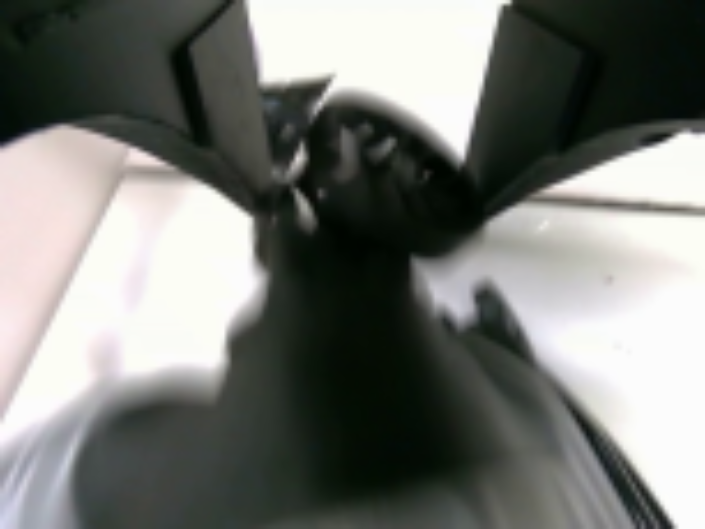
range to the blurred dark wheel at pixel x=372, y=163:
13.4 cm
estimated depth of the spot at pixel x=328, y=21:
50.8 cm
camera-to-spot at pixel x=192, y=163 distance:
9.2 cm
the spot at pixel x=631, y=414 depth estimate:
21.9 cm
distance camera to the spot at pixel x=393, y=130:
13.7 cm
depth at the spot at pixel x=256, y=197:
11.8 cm
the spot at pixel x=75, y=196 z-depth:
65.5 cm
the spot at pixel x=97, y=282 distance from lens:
60.2 cm
